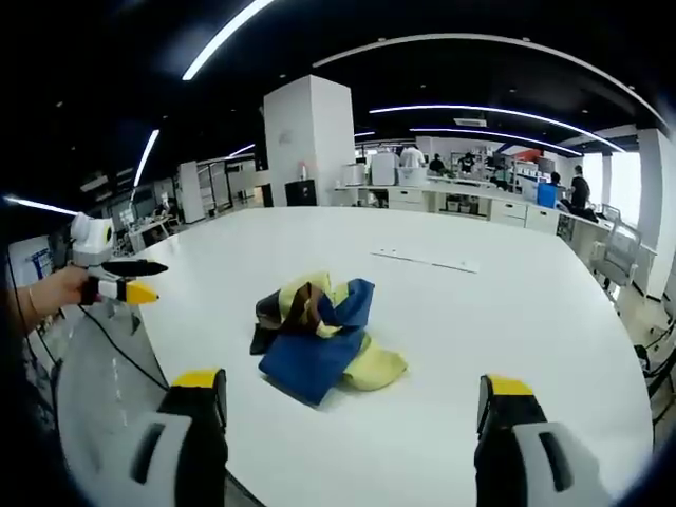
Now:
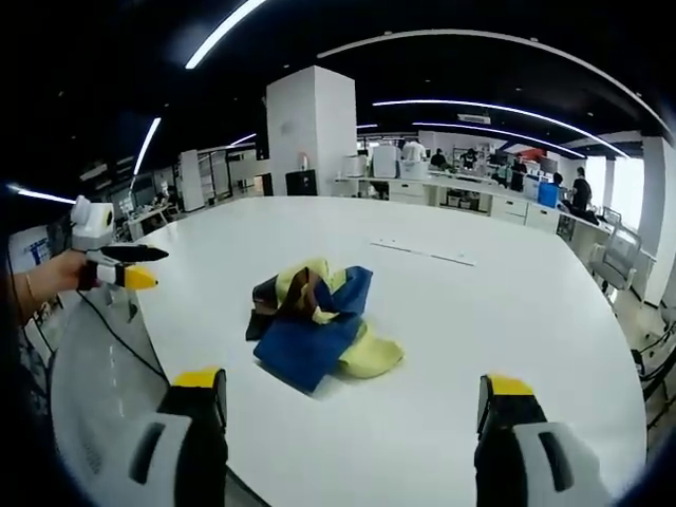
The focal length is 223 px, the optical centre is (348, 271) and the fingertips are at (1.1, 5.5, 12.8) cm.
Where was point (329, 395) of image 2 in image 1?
[333, 407]
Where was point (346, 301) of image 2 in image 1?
[348, 315]
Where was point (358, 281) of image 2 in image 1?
[360, 294]
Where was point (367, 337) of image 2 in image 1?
[370, 349]
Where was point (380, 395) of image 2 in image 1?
[384, 406]
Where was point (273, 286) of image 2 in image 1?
[276, 301]
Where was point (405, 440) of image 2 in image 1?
[409, 450]
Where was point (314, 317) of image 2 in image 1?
[317, 331]
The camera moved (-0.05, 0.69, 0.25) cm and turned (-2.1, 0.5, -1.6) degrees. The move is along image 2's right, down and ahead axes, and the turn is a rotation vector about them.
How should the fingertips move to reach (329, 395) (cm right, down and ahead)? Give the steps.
In image 1: (333, 407)
Lens distortion: too large to triangulate
Depth ~ 22.4 cm
Right of the camera ~ -2.2 cm
Down from the camera ~ 14.1 cm
Offset = (right, down, depth) - fingertips = (-2.2, 14.1, 22.4) - (1.1, 5.5, 12.8) = (-3.3, 8.6, 9.6) cm
Is that point where the fingertips would close? no
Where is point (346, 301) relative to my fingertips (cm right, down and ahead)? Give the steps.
In image 1: (348, 315)
Lens distortion: small
With the camera's turn undone = (348, 315) rotated by (2.1, -0.5, 1.6) degrees = (345, 307)
Parallax in y = 307 - 301 = 6 px, too small to triangulate
Depth ~ 27.5 cm
Right of the camera = (x - centre x) * depth / focal length = (346 - 348) * 27.5 / 223 = -0.2 cm
Down from the camera = (y - centre y) * depth / focal length = (301 - 271) * 27.5 / 223 = 3.7 cm
Offset = (right, down, depth) - fingertips = (-0.2, 3.7, 27.5) - (1.1, 5.5, 12.8) = (-1.3, -1.8, 14.7) cm
Is that point where the fingertips would close? no
